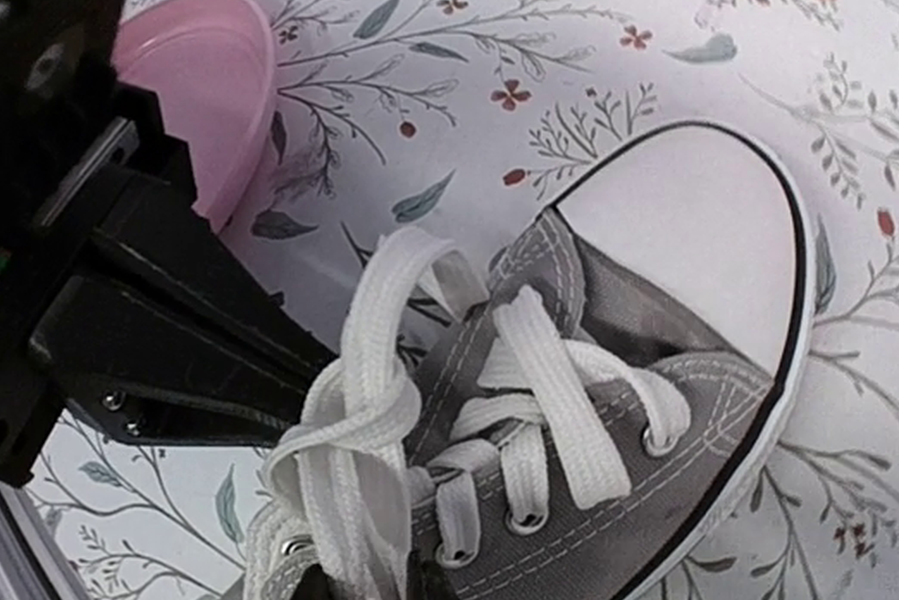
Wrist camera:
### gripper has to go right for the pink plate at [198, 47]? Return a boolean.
false

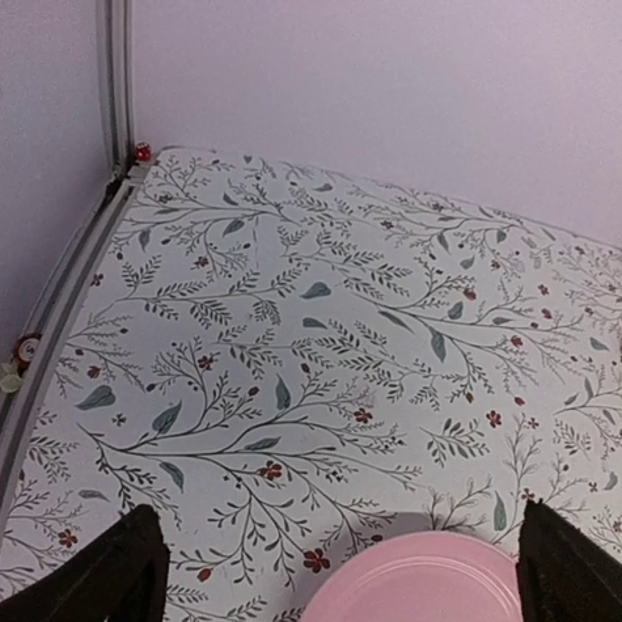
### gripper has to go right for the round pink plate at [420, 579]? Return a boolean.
true

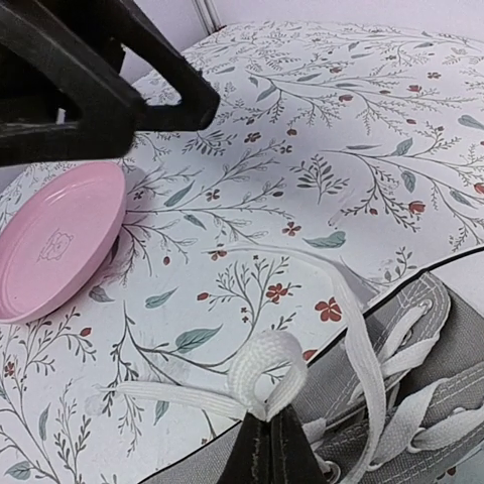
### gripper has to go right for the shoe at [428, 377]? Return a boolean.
true

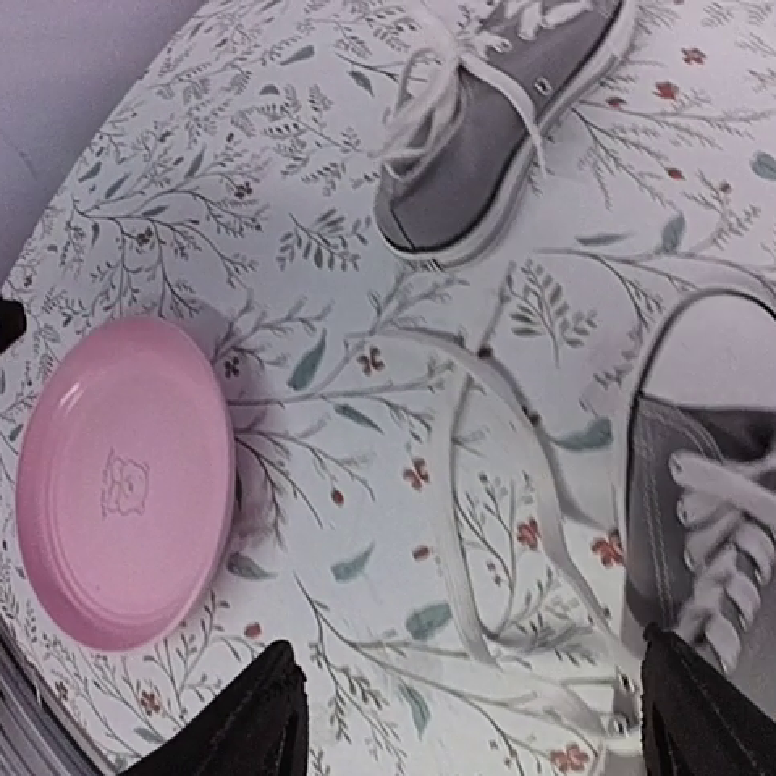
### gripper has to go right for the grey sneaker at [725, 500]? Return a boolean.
true

